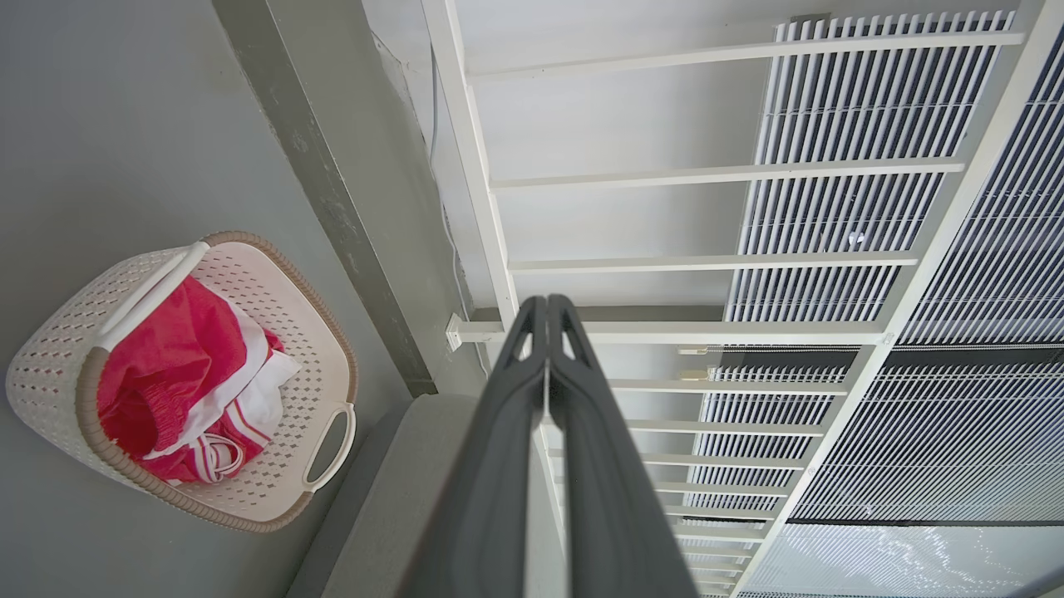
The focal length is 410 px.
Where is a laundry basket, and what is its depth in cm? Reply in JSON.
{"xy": [234, 262], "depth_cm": 41.0}
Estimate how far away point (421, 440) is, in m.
0.684
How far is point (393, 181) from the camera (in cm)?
77.7
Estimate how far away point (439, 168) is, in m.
0.996
